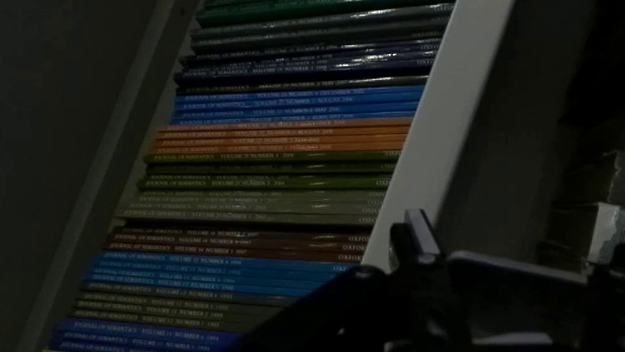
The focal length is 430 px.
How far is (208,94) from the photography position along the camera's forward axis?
0.381m

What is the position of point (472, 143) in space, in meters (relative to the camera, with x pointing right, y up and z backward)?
(0.178, 0.037, -0.472)

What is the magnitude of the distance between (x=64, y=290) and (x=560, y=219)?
56.1 cm

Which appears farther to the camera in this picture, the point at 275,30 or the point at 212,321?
the point at 275,30

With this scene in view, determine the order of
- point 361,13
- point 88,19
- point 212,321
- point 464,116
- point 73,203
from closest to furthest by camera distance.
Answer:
point 464,116, point 212,321, point 361,13, point 88,19, point 73,203

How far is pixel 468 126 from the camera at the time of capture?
183mm

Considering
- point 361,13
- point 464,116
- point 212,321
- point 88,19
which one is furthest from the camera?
point 88,19

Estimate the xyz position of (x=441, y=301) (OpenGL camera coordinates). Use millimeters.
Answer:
(29, -28, -95)

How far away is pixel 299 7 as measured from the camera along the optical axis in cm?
36.0

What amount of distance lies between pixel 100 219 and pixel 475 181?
0.457 meters

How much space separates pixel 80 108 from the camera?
51.4 centimetres

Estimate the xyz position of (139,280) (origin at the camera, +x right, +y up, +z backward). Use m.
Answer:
(-0.136, -0.083, -0.350)

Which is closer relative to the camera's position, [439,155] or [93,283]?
[439,155]

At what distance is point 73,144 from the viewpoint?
51.9 cm

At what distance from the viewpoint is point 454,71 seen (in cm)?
18.9

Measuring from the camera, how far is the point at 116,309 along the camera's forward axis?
1.135 feet

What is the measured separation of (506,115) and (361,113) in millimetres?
215

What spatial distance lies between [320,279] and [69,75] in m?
0.369

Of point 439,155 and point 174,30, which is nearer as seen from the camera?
point 439,155

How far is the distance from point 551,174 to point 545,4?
19.4 cm

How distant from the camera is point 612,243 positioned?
276mm

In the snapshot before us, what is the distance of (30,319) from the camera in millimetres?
536

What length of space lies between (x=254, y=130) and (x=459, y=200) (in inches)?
9.51
